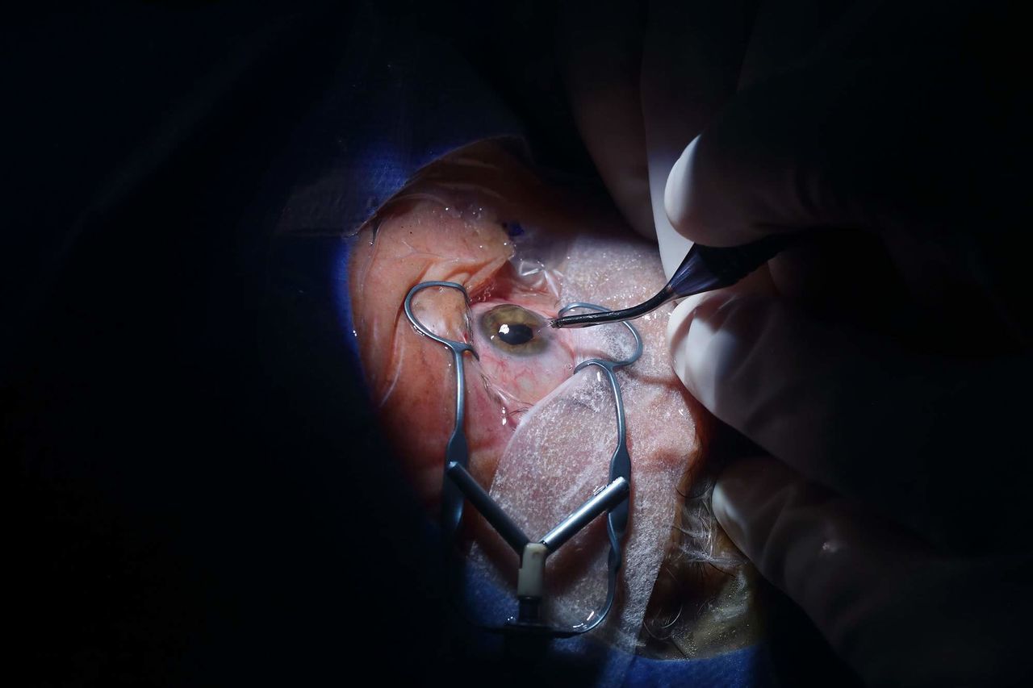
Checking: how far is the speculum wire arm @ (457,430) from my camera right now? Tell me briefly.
The speculum wire arm @ (457,430) sits about 0.132 m away.
